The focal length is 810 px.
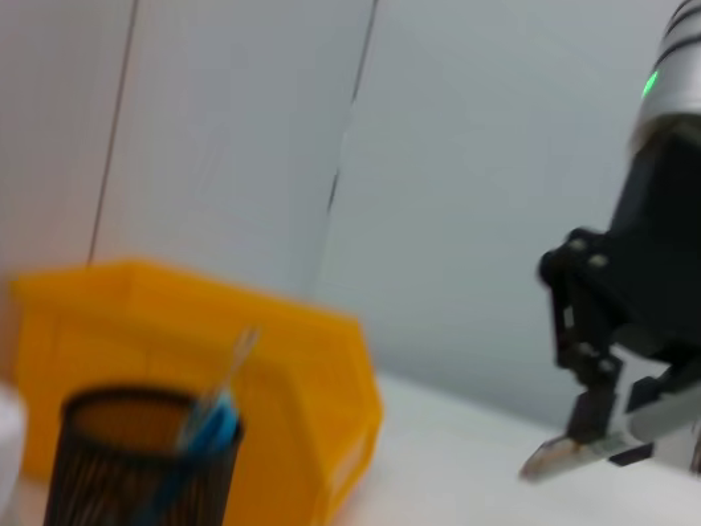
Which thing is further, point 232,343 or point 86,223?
point 86,223

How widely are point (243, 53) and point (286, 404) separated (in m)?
0.367

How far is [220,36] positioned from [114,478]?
1.411 feet

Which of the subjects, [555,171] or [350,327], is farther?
[555,171]

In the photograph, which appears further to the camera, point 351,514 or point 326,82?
point 326,82

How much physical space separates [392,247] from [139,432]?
0.578 metres

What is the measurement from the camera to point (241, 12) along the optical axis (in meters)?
0.684

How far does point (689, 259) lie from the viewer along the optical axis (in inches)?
13.95

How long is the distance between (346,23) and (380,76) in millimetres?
82

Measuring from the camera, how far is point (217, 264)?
2.473ft

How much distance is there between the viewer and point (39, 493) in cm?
49.6

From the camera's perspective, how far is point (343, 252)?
965 mm

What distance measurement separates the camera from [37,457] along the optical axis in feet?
1.660

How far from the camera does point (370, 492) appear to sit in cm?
59.9

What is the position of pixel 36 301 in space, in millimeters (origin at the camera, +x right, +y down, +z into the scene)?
(-188, 23, 485)

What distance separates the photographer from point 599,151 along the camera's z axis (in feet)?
2.945

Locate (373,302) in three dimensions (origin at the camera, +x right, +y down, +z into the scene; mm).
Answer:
(27, 48, 962)

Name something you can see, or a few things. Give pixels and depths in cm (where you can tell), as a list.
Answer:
- pen (569, 453)
- holder (134, 500): 33.5 cm
- yellow bin (292, 425): 45.2 cm
